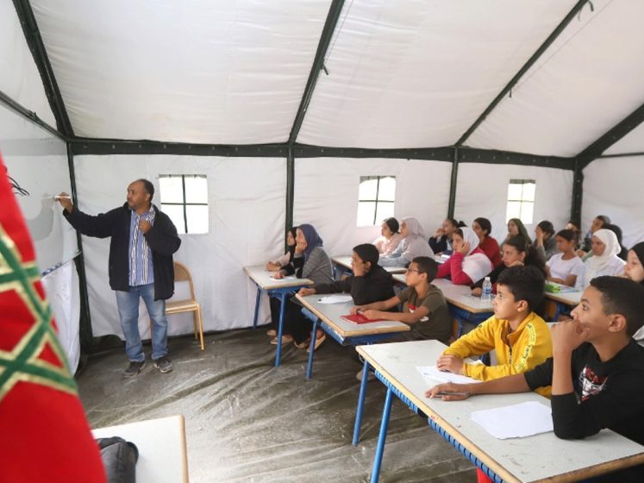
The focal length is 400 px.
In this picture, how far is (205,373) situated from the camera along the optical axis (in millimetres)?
3371

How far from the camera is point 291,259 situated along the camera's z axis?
13.8 feet

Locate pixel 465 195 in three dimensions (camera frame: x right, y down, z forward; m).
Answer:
(1.91, -0.62, 5.46)

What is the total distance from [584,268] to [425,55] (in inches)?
98.2

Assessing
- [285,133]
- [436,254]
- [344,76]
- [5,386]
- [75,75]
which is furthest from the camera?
[436,254]

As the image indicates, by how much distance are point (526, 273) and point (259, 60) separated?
7.88 feet

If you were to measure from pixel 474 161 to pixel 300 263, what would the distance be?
112 inches

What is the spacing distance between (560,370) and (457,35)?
9.56 feet

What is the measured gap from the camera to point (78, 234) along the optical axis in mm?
3516

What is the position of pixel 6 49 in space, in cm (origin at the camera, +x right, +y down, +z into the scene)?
(-163, -99, 200)

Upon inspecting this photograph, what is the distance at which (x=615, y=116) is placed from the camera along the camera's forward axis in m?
5.42

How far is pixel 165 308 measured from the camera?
12.2 feet

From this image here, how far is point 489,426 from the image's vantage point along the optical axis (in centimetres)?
136

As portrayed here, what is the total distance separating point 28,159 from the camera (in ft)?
7.42

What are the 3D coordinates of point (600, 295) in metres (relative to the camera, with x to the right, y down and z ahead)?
(0.95, 0.18, 1.42)

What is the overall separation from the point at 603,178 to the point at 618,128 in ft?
2.44

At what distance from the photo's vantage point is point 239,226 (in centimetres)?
423

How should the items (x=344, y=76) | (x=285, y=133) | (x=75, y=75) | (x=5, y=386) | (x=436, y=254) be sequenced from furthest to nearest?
(x=436, y=254) → (x=285, y=133) → (x=344, y=76) → (x=75, y=75) → (x=5, y=386)

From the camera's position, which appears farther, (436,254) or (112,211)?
(436,254)

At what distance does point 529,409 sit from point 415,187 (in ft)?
12.7

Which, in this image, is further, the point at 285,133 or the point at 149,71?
the point at 285,133

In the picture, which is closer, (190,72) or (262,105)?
(190,72)

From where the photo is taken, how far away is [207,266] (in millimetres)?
4153
